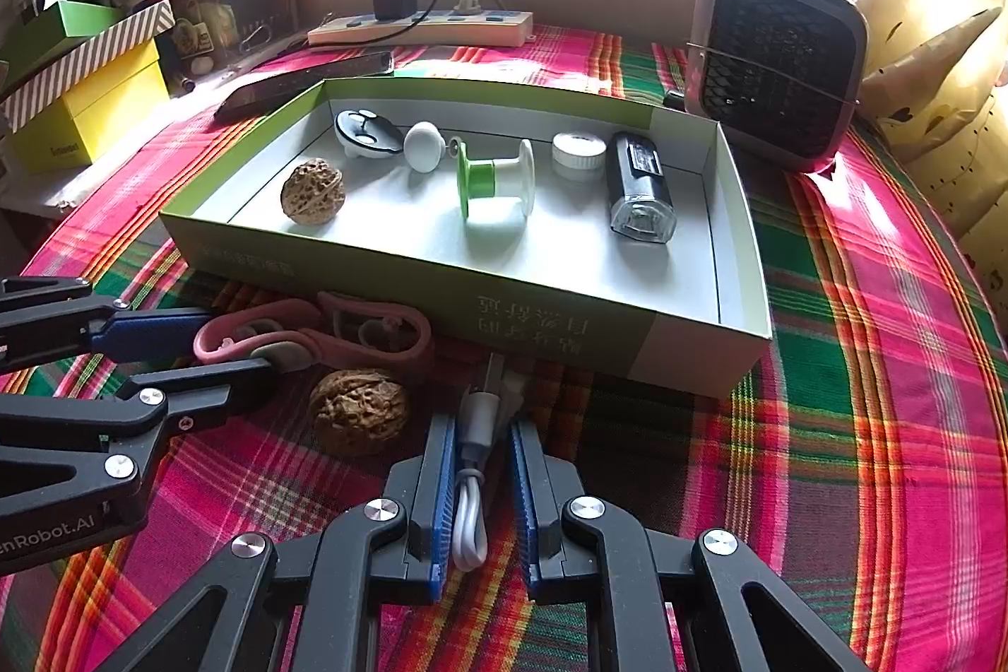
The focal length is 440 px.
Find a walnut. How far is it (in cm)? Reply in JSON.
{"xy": [360, 410], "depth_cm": 11.1}
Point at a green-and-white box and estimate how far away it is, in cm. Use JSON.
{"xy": [552, 286], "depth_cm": 11.6}
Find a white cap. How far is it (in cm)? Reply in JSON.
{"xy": [576, 152], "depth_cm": 19.2}
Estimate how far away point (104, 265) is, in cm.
19.5
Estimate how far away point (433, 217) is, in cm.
19.2
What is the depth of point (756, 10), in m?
0.17
